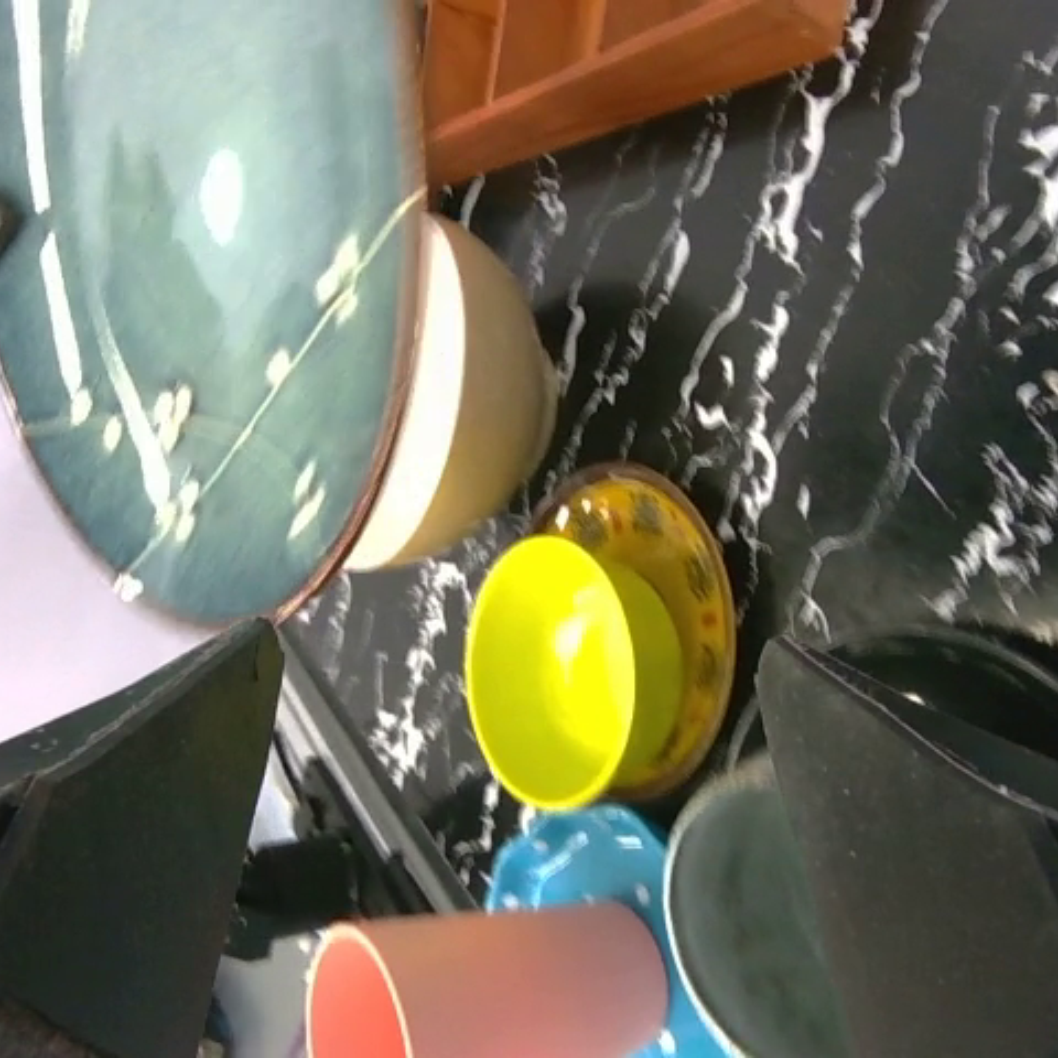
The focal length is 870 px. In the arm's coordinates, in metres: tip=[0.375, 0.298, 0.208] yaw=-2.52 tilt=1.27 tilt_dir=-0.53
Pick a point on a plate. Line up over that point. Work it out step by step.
Plate: at (210, 164)
Where the gripper would land: (992, 667)
Gap right in the image: about -0.064 m
Gap up in the image: about 0.113 m
Image right, in the arm's axes = (cos(yaw), sin(yaw)) = (cos(-2.52), sin(-2.52)) = (-0.813, -0.582)
Image up, in the arm's axes = (-sin(yaw), cos(yaw)) = (0.582, -0.813)
Move = gap right * image right + gap up * image up = -0.064 * (-0.813, -0.582) + 0.113 * (0.582, -0.813) = (0.118, -0.055) m
Goal = tip + move = (0.375, 0.298) + (0.118, -0.055) = (0.493, 0.243) m
Length of the move = sqrt(0.118^2 + (-0.055)^2) = 0.130 m
Lined up before the move (within 0.02 m)? 0.130 >= 0.02, so no
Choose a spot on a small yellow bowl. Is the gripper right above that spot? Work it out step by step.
Small yellow bowl: at (571, 638)
Where the gripper would land: (992, 667)
Gap right in the image: about -0.191 m
Gap up in the image: about 0.021 m
Image right, in the arm's axes = (cos(yaw), sin(yaw)) = (cos(-2.52), sin(-2.52)) = (-0.813, -0.582)
Image up, in the arm's axes = (-sin(yaw), cos(yaw)) = (0.582, -0.813)
Move = gap right * image right + gap up * image up = -0.191 * (-0.813, -0.582) + 0.021 * (0.582, -0.813) = (0.168, 0.094) m
Goal = tip + move = (0.375, 0.298) + (0.168, 0.094) = (0.543, 0.392) m
Length of the move = sqrt(0.168^2 + 0.094^2) = 0.193 m
Lined up (within 0.02 m)? 0.193 >= 0.02, so no
